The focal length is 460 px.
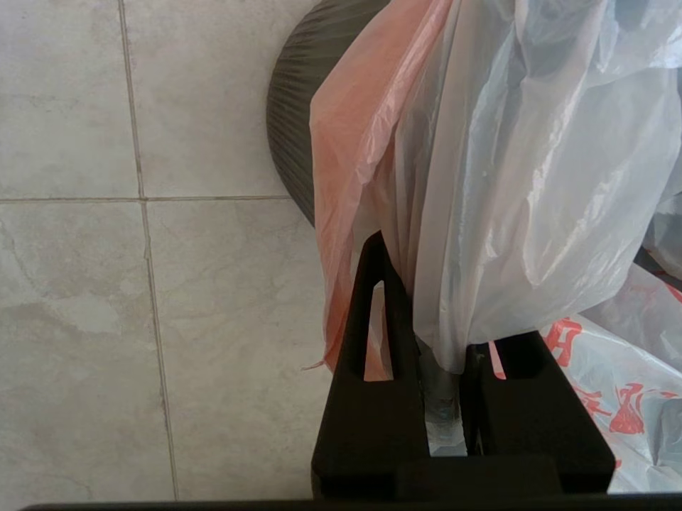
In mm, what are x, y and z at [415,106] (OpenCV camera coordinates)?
(16, -32, 100)

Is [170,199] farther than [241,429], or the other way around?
[241,429]

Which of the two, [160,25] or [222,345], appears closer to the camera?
[160,25]

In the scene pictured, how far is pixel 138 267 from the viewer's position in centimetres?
36.9

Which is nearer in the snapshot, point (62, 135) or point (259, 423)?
point (62, 135)

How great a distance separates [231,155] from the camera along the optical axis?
35.9 centimetres

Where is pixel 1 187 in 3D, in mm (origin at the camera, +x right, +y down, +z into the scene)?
(-225, -45, 330)

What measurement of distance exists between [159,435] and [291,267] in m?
0.190

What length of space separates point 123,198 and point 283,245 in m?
0.122

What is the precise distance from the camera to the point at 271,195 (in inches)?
14.84

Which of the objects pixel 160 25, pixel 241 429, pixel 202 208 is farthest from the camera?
pixel 241 429

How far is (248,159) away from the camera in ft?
1.194

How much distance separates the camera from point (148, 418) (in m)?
0.412

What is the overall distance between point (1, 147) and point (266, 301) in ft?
0.686

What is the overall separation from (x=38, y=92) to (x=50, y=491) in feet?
1.059

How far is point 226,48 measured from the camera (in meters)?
0.336

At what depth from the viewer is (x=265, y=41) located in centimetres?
34.1

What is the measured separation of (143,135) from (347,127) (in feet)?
0.905

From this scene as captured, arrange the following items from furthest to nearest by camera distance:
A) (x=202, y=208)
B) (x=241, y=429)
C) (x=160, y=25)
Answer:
(x=241, y=429) → (x=202, y=208) → (x=160, y=25)

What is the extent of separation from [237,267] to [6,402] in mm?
200

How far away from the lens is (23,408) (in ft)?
1.251

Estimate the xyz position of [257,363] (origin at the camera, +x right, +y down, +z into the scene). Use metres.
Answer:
(-0.075, 0.097, 0.424)

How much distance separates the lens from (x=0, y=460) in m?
0.390
